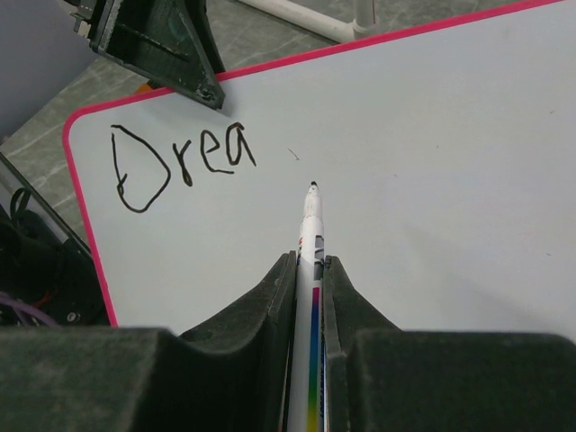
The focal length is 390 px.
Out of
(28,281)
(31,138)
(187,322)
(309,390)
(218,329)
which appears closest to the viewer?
(218,329)

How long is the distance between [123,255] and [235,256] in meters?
0.091

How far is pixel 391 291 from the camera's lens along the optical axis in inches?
11.15

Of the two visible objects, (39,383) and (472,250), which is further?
(472,250)

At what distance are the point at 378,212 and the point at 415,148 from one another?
51 mm

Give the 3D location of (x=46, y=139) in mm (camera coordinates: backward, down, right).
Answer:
(-608, -114, -354)

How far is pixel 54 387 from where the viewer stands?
0.109 feet

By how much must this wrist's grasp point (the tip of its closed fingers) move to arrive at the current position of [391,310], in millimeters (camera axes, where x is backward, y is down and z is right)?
(-137, 53, 69)

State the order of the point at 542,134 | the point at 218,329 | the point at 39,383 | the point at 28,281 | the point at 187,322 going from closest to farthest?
the point at 39,383, the point at 218,329, the point at 542,134, the point at 187,322, the point at 28,281

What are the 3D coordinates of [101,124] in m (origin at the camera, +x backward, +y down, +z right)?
(-0.301, -0.068, -0.137)

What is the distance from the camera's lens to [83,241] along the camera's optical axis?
510 millimetres

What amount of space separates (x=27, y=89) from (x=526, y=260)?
2.345 ft

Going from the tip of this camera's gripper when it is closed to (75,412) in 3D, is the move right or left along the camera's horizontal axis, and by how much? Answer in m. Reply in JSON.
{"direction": "left", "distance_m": 0.025}

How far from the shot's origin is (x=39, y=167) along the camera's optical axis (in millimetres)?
586

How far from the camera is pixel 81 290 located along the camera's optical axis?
0.462 meters

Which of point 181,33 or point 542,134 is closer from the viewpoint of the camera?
point 542,134

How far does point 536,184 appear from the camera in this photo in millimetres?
247

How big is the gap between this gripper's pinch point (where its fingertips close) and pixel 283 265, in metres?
0.020

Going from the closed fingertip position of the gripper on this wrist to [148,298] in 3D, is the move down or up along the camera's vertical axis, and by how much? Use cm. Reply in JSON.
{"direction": "down", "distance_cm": 4.8}

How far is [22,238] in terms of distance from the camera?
43.1 cm

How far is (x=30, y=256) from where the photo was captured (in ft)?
1.428

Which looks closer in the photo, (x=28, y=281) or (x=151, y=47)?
(x=151, y=47)

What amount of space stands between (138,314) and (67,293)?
186mm

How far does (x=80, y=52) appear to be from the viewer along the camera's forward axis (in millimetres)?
643

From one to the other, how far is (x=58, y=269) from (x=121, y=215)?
0.698ft

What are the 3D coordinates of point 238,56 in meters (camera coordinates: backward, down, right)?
(-0.570, -0.231, -0.071)
